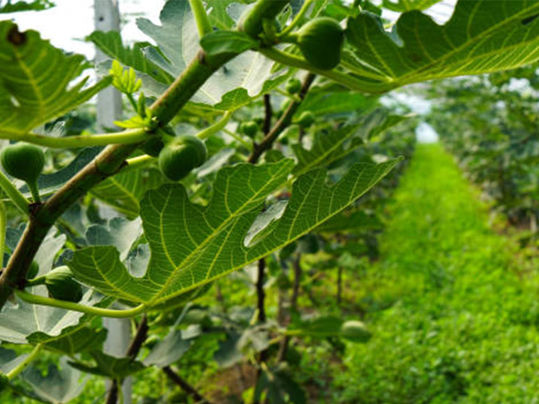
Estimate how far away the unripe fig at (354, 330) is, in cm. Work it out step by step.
Edge pixels: (340, 332), (371, 332)
True size ~ 9.0 cm
Size in pixels = 371 - 340 = 31 px
Focal length ~ 570 px
Distance from the camera = focal length * true size / size in pixels = 570 * 9.0 / 31 = 165.5 cm
